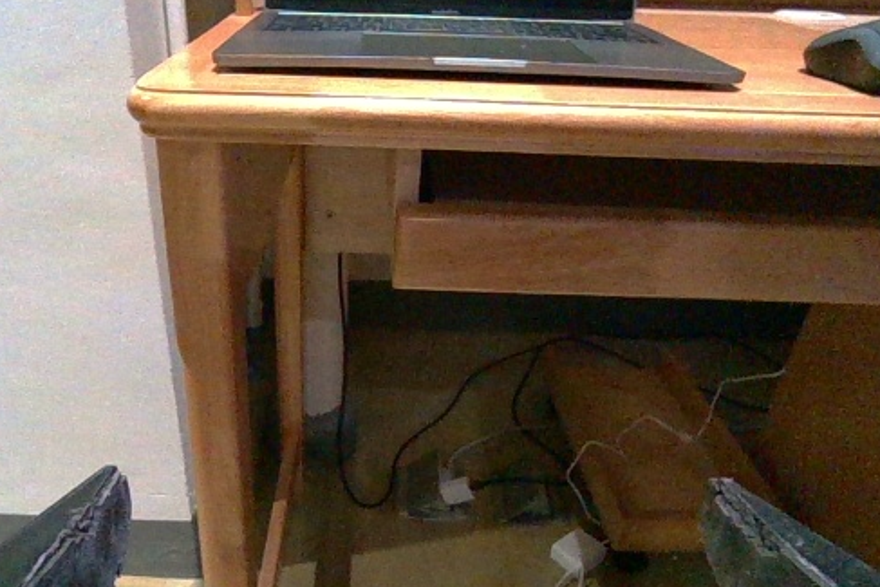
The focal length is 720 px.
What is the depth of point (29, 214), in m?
0.706
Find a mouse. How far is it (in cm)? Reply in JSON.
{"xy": [877, 55], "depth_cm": 39.7}
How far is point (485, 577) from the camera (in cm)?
101.5
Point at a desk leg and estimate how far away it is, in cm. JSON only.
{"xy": [217, 448], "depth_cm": 50.5}
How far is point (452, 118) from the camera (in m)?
0.361
